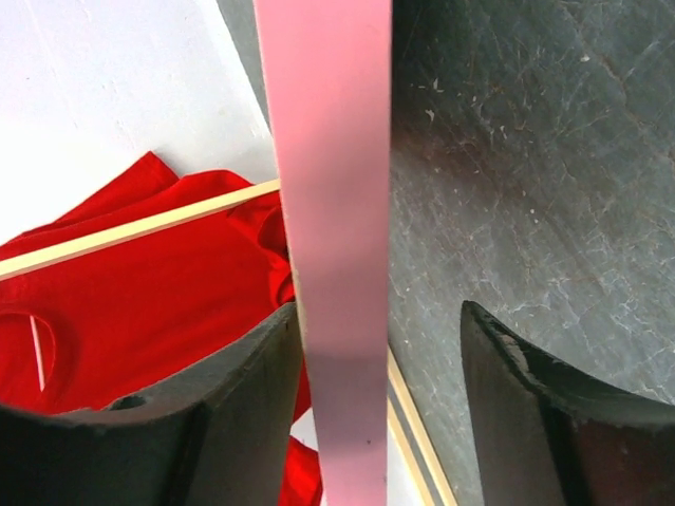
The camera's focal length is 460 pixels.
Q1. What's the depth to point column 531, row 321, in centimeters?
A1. The depth is 34.1 centimeters.

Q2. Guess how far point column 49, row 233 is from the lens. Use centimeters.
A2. 55.3 centimeters, roughly.

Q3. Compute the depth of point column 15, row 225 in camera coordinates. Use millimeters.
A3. Roughly 590 millimeters.

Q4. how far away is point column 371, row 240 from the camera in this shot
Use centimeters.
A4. 9.5 centimeters.

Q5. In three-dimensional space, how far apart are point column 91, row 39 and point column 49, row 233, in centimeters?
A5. Estimated: 29.0 centimeters.

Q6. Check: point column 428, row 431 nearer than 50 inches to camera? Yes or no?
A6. Yes.

